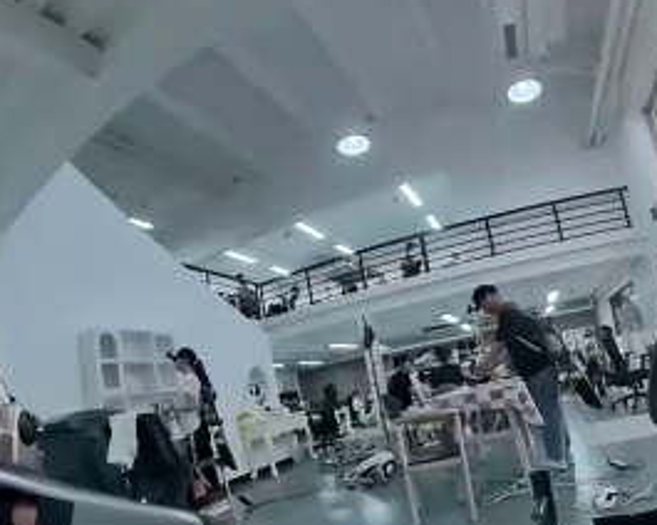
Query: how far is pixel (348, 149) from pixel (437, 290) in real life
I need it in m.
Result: 2.79
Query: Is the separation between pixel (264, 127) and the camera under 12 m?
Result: yes
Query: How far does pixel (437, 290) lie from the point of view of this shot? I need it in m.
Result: 6.29
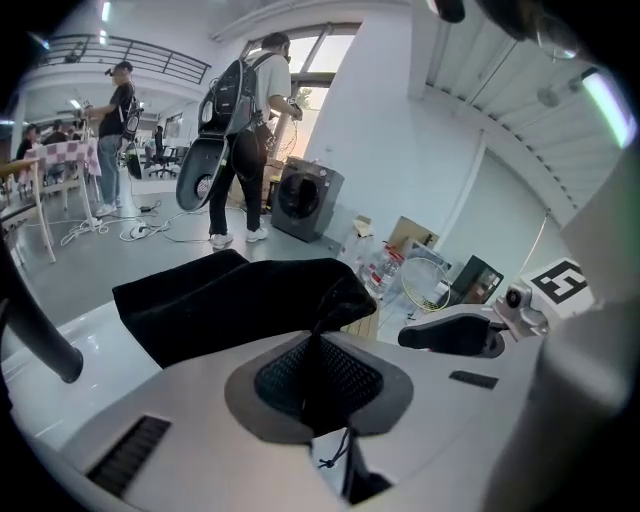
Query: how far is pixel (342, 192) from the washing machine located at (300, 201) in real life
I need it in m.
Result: 0.83
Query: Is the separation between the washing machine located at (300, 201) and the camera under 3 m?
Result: yes
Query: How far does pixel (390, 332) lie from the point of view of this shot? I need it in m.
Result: 1.36
